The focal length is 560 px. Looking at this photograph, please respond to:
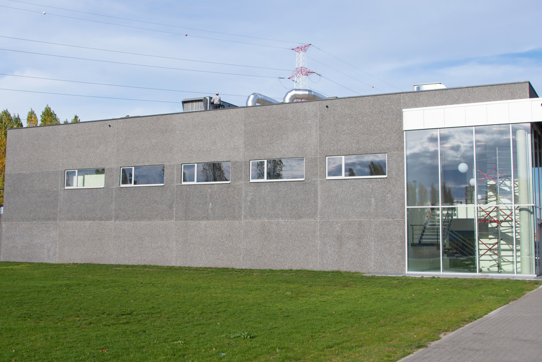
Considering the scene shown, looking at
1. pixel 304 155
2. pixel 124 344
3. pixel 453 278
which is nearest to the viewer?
pixel 124 344

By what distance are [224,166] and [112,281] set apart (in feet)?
27.5

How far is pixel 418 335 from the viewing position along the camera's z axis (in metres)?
8.97

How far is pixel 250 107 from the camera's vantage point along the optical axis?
24.6 meters

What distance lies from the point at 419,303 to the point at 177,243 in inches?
585

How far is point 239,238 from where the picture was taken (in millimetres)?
24441

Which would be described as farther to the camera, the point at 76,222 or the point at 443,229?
the point at 76,222

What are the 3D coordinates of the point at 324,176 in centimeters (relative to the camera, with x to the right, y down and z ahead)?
(222, -19, 2287)

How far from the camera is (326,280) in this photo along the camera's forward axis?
18.9 meters

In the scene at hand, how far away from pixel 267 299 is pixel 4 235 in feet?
70.6

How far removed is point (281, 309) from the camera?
12.0 meters

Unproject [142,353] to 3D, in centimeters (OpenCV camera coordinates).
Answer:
(-177, 236, 775)

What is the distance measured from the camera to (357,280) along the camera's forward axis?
18.8 meters

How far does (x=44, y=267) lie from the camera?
24.6m

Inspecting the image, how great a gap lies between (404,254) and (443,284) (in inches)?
161

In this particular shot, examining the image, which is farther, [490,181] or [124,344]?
[490,181]

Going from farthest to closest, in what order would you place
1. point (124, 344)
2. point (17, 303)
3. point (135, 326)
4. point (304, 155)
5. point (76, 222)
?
point (76, 222)
point (304, 155)
point (17, 303)
point (135, 326)
point (124, 344)

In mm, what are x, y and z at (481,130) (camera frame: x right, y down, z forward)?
(7657, -1850, 20144)

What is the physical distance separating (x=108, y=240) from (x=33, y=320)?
17297 millimetres

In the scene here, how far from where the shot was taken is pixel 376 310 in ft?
39.0

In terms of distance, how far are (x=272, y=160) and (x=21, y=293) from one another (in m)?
12.3

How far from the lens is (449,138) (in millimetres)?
20648
